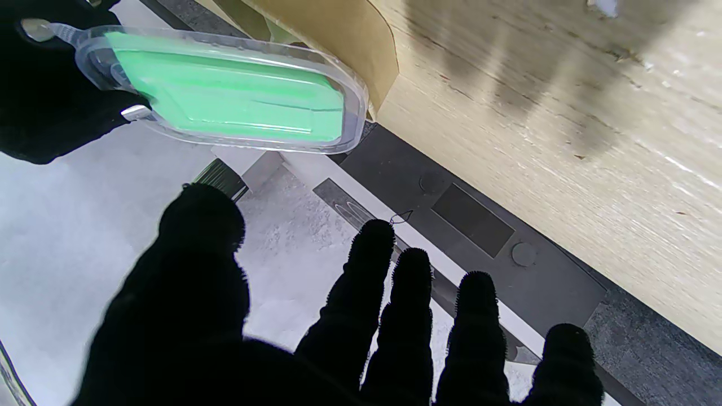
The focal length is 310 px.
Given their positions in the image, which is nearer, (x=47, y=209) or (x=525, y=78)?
(x=525, y=78)

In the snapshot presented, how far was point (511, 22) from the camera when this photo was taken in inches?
4.68

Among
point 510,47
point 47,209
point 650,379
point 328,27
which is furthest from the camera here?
point 47,209

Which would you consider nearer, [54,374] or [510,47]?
[510,47]

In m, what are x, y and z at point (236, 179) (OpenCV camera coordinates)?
(-0.228, -0.049, 0.540)

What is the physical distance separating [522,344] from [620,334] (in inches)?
5.61

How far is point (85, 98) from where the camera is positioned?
19.1 centimetres

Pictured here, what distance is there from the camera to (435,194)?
1.640 feet

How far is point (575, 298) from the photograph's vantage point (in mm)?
452

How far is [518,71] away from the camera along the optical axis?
141 mm

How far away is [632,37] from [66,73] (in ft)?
0.932

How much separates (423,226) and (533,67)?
0.373m

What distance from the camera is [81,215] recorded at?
57.6 cm

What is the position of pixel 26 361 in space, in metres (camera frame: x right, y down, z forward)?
(-0.603, 0.274, 0.532)

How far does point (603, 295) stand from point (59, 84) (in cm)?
63.0

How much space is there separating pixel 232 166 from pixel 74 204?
330mm

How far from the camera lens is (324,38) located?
18.7 centimetres

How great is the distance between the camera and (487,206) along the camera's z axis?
0.485 meters

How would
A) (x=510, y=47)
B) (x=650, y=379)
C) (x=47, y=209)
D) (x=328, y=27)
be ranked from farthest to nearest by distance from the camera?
(x=47, y=209)
(x=650, y=379)
(x=328, y=27)
(x=510, y=47)

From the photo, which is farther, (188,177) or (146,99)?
(188,177)

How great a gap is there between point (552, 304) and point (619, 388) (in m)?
0.150

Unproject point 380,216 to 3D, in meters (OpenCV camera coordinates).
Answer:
(0.023, 0.016, 0.501)

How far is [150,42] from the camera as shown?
0.169m
